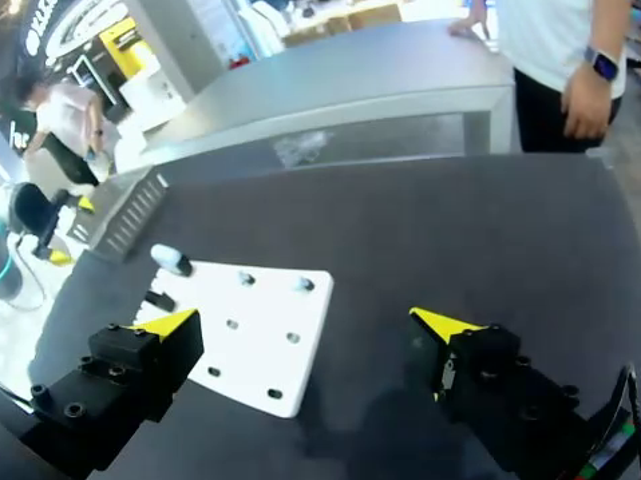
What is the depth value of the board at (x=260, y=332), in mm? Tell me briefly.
Roughly 292 millimetres.

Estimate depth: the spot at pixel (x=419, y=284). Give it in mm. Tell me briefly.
I'd say 266 millimetres.

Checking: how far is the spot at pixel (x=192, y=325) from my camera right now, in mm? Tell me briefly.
About 92 millimetres.

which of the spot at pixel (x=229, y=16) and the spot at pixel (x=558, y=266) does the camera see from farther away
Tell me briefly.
The spot at pixel (x=229, y=16).

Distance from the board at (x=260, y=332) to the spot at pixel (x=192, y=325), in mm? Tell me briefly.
Best guess: 213 millimetres.

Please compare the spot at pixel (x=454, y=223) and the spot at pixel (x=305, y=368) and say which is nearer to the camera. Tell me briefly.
The spot at pixel (x=305, y=368) is nearer.

